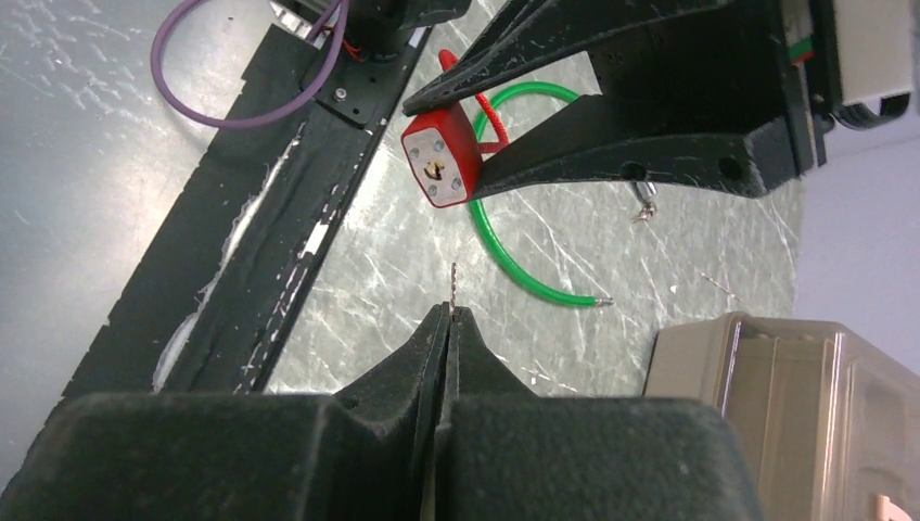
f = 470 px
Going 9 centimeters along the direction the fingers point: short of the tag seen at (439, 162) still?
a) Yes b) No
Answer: b) No
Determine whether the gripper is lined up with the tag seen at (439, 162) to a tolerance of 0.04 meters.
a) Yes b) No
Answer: a) Yes
